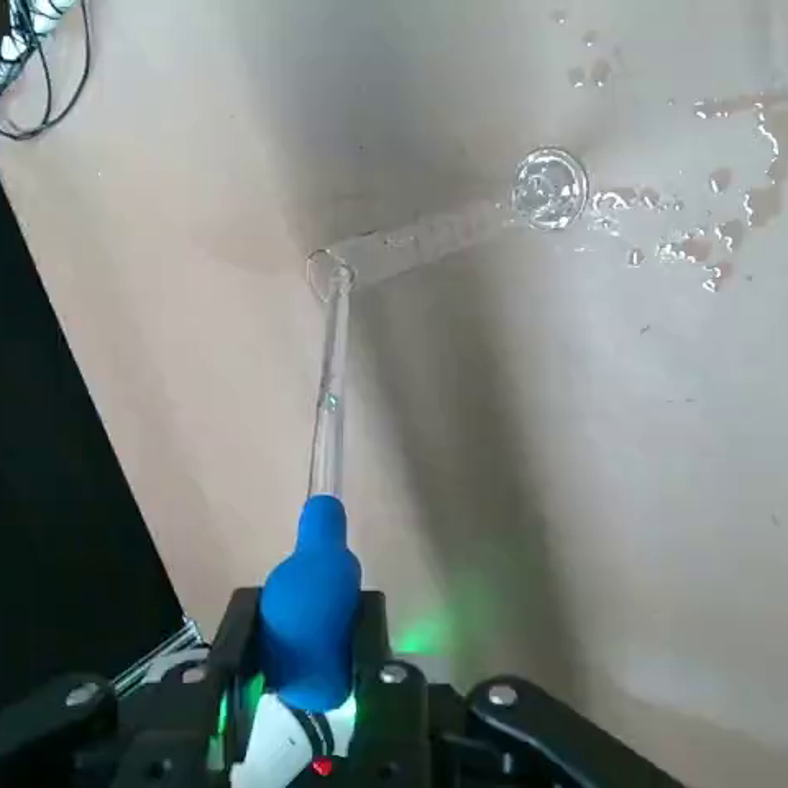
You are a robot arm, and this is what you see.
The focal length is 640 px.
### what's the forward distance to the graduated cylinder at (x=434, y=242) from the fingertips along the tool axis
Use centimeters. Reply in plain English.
Along the tool axis, the graduated cylinder at (x=434, y=242) sits beyond the tool tip by 24.6 centimeters.

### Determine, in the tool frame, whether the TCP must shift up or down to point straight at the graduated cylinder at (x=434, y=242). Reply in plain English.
In the gripper frame, pointing straight at the graduated cylinder at (x=434, y=242) requires the gripper to move up.

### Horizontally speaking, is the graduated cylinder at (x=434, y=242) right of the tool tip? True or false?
true

